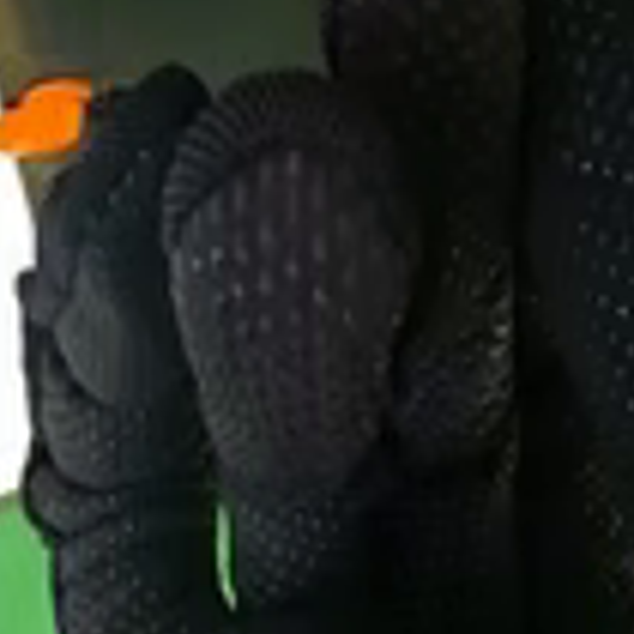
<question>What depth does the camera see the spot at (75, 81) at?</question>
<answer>About 132mm.</answer>
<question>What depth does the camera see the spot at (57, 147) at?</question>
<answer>About 147mm.</answer>
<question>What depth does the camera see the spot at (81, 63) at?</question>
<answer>About 128mm.</answer>
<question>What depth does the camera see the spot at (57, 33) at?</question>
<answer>About 122mm.</answer>
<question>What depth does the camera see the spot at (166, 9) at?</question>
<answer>About 122mm.</answer>
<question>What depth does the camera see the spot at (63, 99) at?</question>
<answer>About 135mm.</answer>
